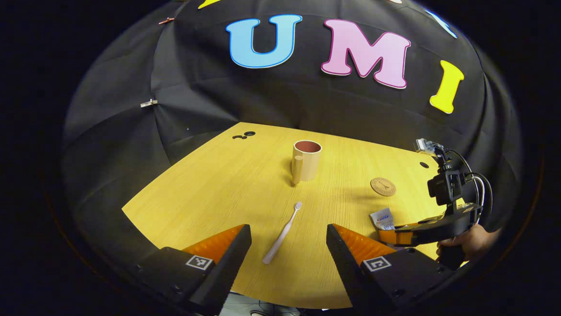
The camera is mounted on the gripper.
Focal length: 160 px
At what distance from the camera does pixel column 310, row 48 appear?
Roughly 422 mm
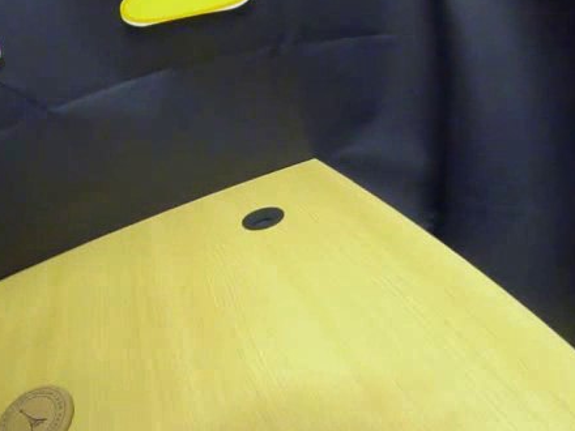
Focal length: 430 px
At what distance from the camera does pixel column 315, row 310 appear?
Roughly 369 mm
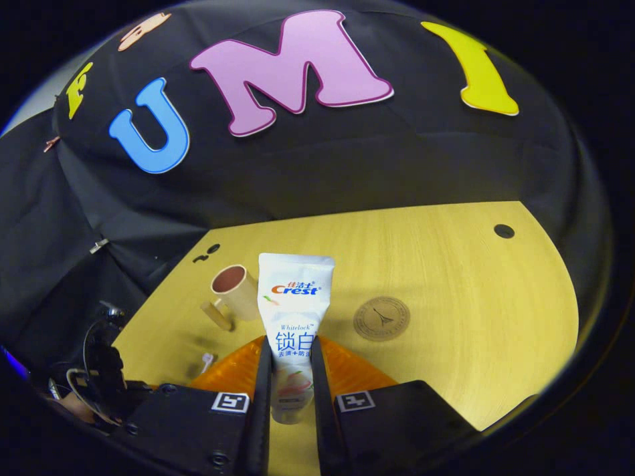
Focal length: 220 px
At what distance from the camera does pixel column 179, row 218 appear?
Roughly 696 mm
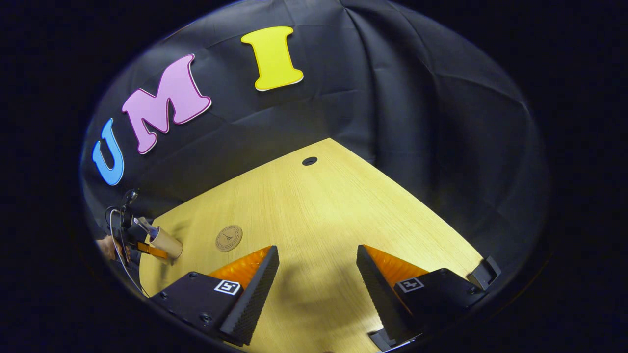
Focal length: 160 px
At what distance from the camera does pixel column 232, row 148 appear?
Roughly 529 mm
